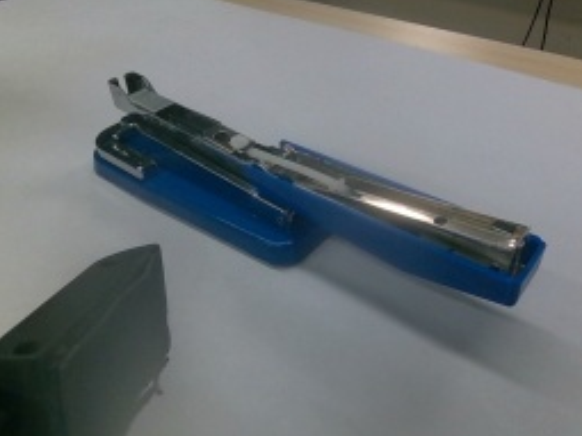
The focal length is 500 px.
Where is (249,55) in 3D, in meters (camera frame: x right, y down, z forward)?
(-0.029, -0.116, 0.364)

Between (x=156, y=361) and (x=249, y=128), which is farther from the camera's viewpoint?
(x=249, y=128)

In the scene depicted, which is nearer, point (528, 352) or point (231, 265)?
point (528, 352)

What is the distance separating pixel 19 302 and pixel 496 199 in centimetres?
20.3

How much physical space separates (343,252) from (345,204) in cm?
3.3

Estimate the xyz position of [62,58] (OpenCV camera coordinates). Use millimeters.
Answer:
(-167, -118, 384)

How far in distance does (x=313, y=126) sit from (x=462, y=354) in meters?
0.16

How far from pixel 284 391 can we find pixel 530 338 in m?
0.09

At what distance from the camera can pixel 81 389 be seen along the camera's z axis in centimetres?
6.5

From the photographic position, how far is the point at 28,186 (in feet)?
0.84

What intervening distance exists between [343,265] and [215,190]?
66mm

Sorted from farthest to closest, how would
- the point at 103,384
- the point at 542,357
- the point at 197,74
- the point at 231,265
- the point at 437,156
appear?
the point at 197,74 → the point at 437,156 → the point at 231,265 → the point at 542,357 → the point at 103,384

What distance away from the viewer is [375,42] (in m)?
0.37

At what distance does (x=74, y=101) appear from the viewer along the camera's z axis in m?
0.33

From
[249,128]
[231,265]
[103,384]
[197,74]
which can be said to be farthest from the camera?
[197,74]

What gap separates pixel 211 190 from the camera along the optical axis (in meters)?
0.22

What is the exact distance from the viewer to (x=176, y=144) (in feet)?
0.76

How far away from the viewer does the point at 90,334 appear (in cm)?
6.7

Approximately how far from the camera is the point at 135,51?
1.260ft

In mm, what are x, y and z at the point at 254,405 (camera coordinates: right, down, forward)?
(-11, 58, 154)

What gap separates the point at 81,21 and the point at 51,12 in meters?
0.04

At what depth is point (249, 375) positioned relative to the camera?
0.16m

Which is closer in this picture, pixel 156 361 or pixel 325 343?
pixel 156 361
